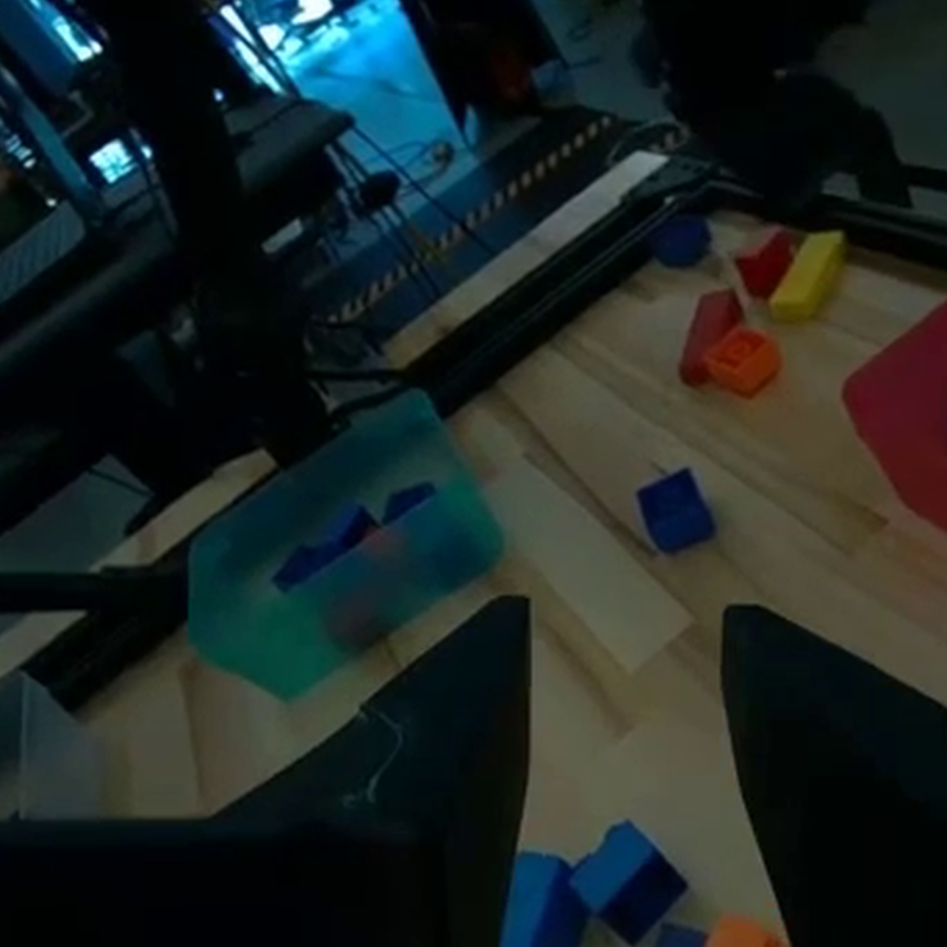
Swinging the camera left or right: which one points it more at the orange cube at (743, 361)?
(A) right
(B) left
A
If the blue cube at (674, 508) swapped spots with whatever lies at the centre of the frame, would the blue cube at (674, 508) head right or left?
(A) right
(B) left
B
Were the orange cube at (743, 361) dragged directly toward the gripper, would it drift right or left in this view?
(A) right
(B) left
B
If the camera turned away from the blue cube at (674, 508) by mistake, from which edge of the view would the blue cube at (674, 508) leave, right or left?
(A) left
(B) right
B
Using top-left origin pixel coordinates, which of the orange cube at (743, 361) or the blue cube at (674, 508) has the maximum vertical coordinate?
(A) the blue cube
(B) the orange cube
A
